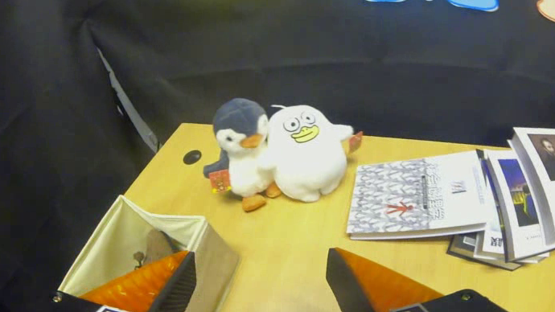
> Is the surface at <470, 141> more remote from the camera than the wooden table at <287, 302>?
Yes
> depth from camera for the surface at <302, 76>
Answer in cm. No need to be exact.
From where the picture was taken, the surface at <302, 76> is about 66 centimeters away.
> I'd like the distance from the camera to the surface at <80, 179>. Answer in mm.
The surface at <80, 179> sits 793 millimeters from the camera.
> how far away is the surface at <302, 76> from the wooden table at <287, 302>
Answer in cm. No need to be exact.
The 3D distance between the wooden table at <287, 302> and the surface at <302, 76> comes to 59 centimeters.
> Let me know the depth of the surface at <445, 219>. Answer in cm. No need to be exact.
The surface at <445, 219> has a depth from the camera of 34 centimeters.
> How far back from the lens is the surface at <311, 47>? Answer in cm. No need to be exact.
The camera sees the surface at <311, 47> at a depth of 59 centimeters.
